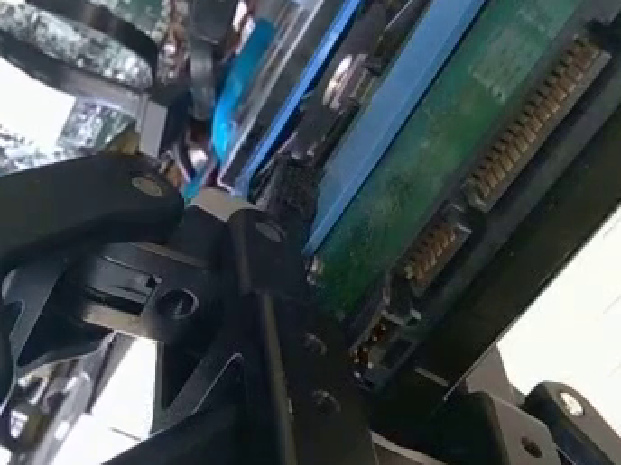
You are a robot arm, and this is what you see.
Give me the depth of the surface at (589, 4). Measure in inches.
4 in

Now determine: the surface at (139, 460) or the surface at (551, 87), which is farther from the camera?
The surface at (551, 87)

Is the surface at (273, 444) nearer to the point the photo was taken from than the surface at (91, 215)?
Yes

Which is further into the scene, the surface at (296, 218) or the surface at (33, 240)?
The surface at (296, 218)

